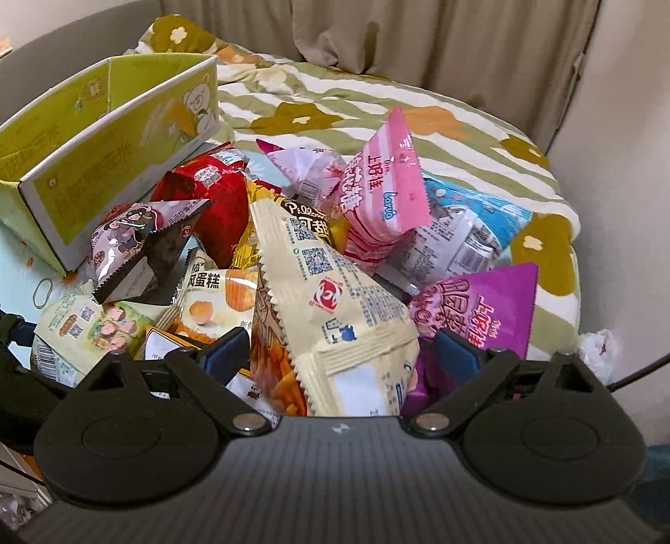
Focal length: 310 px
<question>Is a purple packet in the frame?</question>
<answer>Yes.</answer>
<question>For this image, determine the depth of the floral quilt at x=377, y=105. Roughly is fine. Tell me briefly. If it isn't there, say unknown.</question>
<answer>From the viewpoint of this photo, the floral quilt at x=377, y=105 is 94 cm away.</answer>
